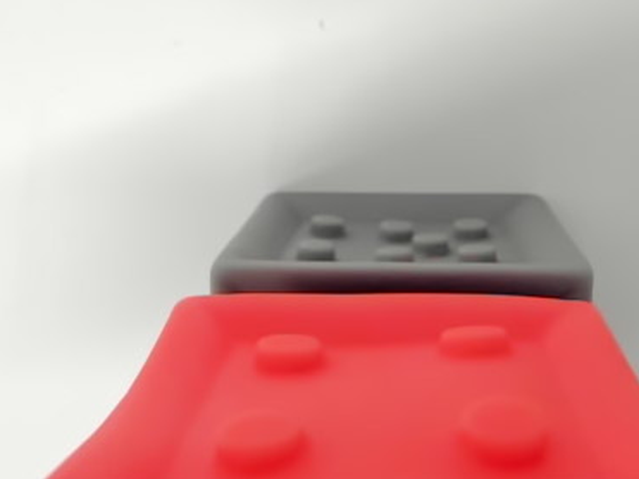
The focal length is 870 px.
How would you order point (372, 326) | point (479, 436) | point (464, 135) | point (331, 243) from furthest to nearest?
point (464, 135) → point (331, 243) → point (372, 326) → point (479, 436)

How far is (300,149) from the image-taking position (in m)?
0.170

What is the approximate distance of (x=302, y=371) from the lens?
94 mm

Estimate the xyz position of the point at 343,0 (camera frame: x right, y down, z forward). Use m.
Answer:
(0.005, -0.043, 0.163)

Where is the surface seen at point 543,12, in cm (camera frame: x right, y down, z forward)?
(4.1, -4.1, 16.0)

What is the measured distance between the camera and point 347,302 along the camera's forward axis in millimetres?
106

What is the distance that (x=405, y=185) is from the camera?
17.0 cm

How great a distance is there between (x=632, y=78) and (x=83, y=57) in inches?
4.03

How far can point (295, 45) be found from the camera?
166 mm

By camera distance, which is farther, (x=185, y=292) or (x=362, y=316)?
(x=185, y=292)

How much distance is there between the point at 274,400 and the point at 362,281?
36 mm

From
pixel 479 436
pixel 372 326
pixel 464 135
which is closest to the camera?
pixel 479 436

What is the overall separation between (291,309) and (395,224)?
5.0cm

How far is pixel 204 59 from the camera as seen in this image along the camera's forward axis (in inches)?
6.63

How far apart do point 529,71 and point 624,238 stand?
3.8 cm

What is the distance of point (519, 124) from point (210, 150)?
0.059m

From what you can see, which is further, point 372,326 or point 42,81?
point 42,81

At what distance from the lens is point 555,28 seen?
160 mm

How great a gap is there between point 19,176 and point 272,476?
12.1 centimetres

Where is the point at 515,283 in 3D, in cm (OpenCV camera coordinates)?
(2.7, 0.6, 11.8)

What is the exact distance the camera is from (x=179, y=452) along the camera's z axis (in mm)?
79

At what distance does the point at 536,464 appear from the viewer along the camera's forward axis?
0.074 meters

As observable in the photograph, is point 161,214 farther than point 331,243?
Yes
